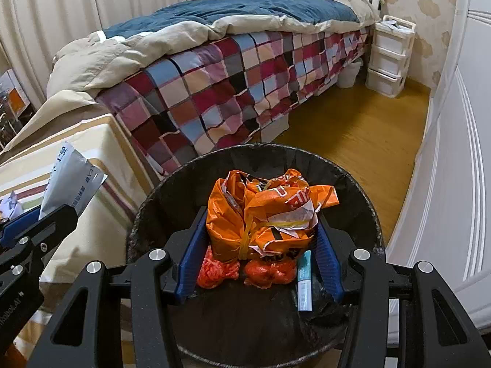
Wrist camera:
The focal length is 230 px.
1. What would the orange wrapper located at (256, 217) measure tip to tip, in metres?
around 0.052 m
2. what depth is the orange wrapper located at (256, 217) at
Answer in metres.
around 0.095 m
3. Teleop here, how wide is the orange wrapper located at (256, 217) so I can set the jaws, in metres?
around 0.035 m
